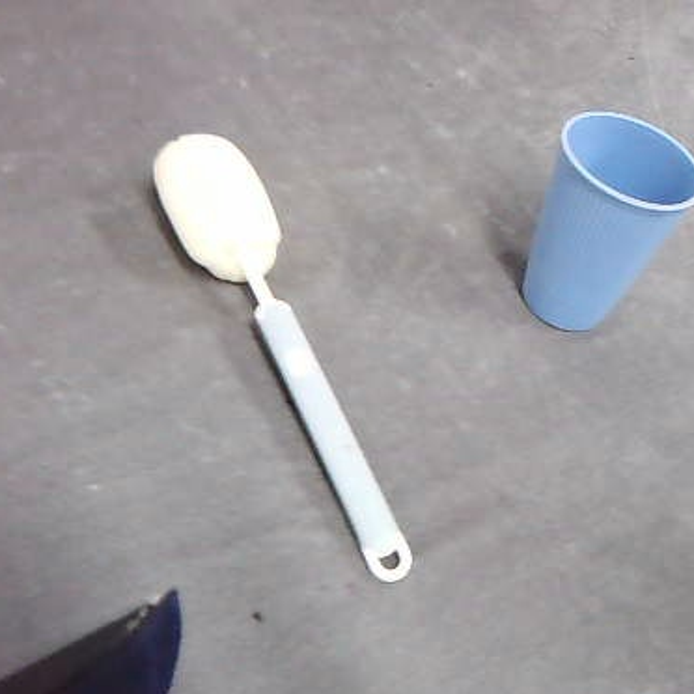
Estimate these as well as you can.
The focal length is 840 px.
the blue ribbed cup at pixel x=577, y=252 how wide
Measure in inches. It's about 2.6 inches across.
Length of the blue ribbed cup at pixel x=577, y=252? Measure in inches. 4.8 inches end to end.
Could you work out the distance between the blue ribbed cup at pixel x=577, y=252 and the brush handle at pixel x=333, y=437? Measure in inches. Straight line: 6.9 inches.
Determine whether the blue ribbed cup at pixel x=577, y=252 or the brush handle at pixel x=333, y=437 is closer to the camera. the brush handle
